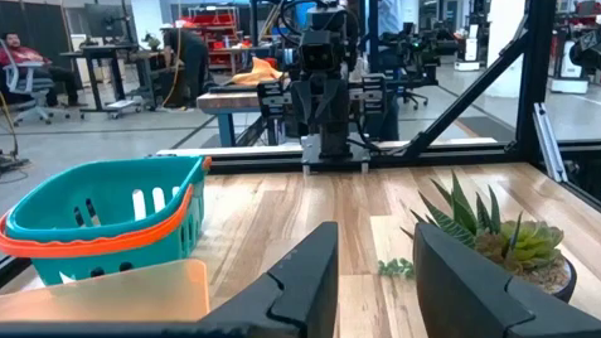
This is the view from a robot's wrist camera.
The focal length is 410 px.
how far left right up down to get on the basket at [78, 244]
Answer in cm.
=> Left: 24.2 cm, down: 12.3 cm.
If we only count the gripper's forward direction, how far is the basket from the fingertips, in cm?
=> Roughly 21.1 cm.
